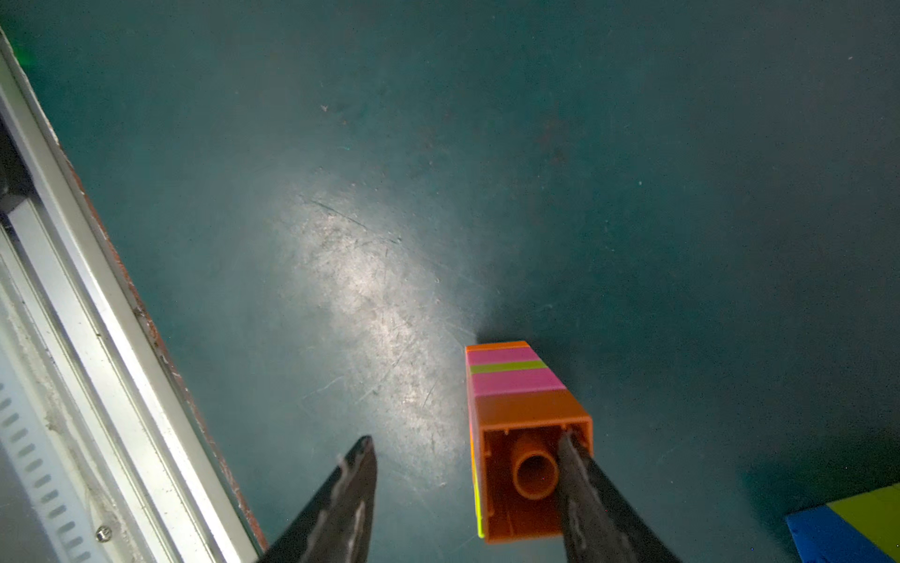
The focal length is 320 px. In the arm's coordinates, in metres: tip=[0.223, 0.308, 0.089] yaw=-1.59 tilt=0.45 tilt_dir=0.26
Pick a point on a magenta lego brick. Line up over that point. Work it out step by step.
Magenta lego brick: pixel (523, 380)
Going straight down, the gripper lands at: (480, 369)
Offset right in the picture ≈ 0.020 m
Offset up in the picture ≈ 0.011 m (measured parallel to the ground, though from here the point appears below the landing spot)
Picture right, in the arm's axes = (cos(yaw), sin(yaw)) = (cos(-1.59), sin(-1.59)) = (-0.019, -1.000)
Picture up, in the arm's axes = (-sin(yaw), cos(yaw)) = (1.000, -0.019)
Move = offset right × picture right + offset up × picture up = 0.020 × (-0.019, -1.000) + 0.011 × (1.000, -0.019) = (0.011, -0.020) m
Target = tip + move = (0.223, 0.308) + (0.011, -0.020) = (0.234, 0.288) m
Distance to move = √(0.011² + (-0.020)²) = 0.023 m
Lined up before moving (within 0.02 m)? 0.023 ≥ 0.02, so no
